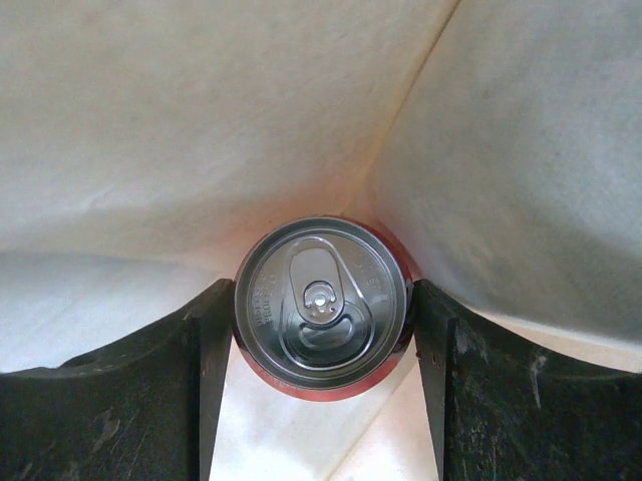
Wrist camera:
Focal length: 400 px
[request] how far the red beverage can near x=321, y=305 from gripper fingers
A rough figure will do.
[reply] about 0.03 meters
